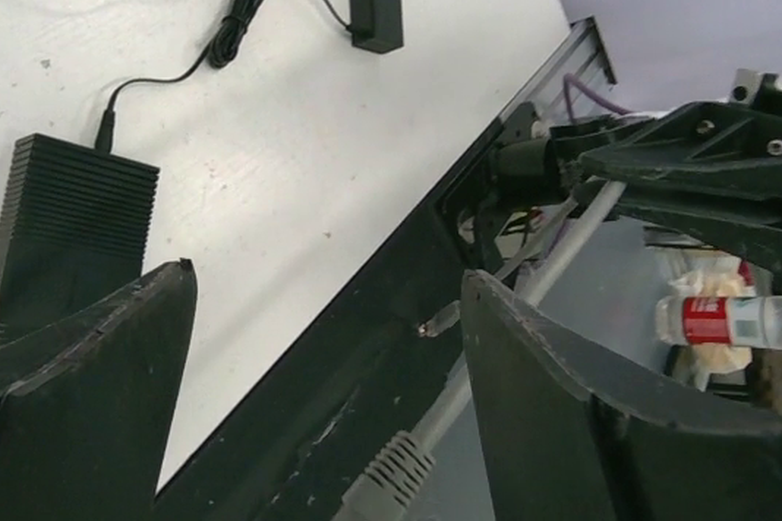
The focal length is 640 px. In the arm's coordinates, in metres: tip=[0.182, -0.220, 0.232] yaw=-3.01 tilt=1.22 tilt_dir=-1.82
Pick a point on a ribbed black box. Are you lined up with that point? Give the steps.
Ribbed black box: at (79, 192)
Spot straight below the gripper: (31, 294)
Gap right in the picture ≈ 0.018 m
Gap up in the picture ≈ 0.050 m
Picture right, in the arm's axes = (cos(yaw), sin(yaw)) = (cos(-3.01), sin(-3.01)) = (-0.991, -0.131)
Picture up, in the arm's axes = (-sin(yaw), cos(yaw)) = (0.131, -0.991)
Move = gap right * picture right + gap up * picture up = 0.018 * (-0.991, -0.131) + 0.050 * (0.131, -0.991) = (-0.011, -0.052) m
Goal = tip + move = (0.182, -0.220) + (-0.011, -0.052) = (0.171, -0.272) m
Distance to move = sqrt((-0.011)^2 + (-0.052)^2) = 0.053 m
Lined up (within 0.02 m)? 0.053 >= 0.02, so no
